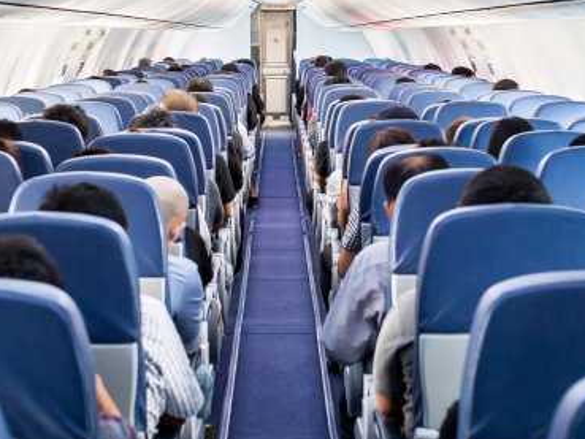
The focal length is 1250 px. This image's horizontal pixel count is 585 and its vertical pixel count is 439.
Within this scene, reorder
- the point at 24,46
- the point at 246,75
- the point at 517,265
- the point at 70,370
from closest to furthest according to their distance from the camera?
the point at 70,370 < the point at 517,265 < the point at 24,46 < the point at 246,75

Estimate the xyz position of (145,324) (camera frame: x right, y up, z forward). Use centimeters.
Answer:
(-51, -36, 426)

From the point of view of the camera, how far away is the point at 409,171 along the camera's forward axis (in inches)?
229

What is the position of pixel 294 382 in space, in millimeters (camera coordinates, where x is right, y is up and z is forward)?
(10, -1019, 7749)

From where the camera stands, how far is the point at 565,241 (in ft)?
12.9

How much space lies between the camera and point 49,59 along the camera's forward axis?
21861mm

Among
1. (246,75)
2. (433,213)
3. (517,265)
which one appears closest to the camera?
(517,265)

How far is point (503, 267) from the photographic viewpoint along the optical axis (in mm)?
3911

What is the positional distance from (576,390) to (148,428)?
2523mm

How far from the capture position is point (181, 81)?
63.6 feet

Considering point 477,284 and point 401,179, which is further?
point 401,179

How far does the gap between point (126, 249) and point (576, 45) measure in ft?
45.1

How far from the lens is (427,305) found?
396 centimetres

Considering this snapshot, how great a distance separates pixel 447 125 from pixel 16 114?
417cm

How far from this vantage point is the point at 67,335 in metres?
2.72

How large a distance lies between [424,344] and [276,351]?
4568 millimetres

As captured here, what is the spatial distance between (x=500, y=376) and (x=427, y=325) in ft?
3.36

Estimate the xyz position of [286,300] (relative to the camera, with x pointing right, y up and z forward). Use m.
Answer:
(-0.05, -0.65, 10.05)

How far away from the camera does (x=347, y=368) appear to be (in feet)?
19.2

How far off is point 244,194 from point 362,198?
22.2 feet

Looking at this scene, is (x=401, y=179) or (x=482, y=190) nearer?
(x=482, y=190)

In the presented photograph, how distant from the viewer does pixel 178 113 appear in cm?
995
